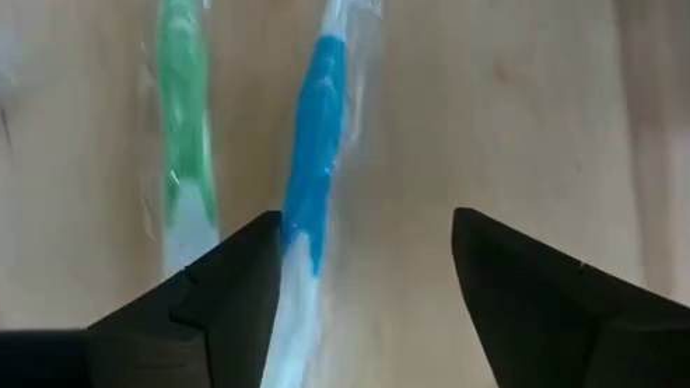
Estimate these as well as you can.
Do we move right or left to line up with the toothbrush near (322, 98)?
The toothbrush near (322, 98)? left.
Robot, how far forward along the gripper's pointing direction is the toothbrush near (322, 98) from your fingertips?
Estimated 19 mm.
